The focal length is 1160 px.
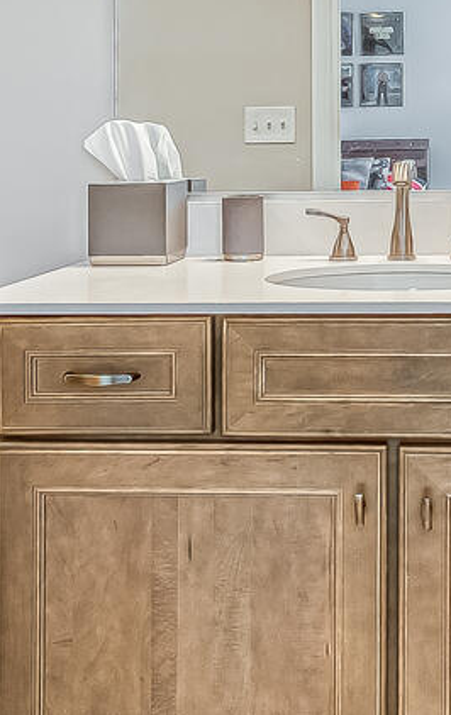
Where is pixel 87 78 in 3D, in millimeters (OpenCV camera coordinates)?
(-253, -508, 2085)

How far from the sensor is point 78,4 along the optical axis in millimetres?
2060

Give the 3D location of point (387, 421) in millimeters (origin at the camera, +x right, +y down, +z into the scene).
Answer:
(207, 80, 1494)

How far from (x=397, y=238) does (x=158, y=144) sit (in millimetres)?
457

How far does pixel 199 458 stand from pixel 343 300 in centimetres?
28

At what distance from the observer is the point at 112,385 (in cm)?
154

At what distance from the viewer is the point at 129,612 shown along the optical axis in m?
1.57

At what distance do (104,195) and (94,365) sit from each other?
43 centimetres

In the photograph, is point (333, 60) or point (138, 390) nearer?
point (138, 390)

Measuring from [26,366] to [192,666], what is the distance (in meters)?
0.44

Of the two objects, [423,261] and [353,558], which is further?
[423,261]

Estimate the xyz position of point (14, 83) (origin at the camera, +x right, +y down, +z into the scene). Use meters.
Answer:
(-0.39, -0.50, 2.10)

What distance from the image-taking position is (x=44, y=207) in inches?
84.1

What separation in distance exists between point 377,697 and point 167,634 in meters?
0.28

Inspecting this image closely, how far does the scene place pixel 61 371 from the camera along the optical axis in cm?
155

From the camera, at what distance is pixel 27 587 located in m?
1.59

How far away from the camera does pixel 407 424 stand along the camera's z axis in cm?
149

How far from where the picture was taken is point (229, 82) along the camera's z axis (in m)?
2.03

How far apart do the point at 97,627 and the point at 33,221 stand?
84 cm

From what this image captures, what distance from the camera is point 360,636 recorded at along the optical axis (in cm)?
153

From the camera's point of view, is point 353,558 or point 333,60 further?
point 333,60
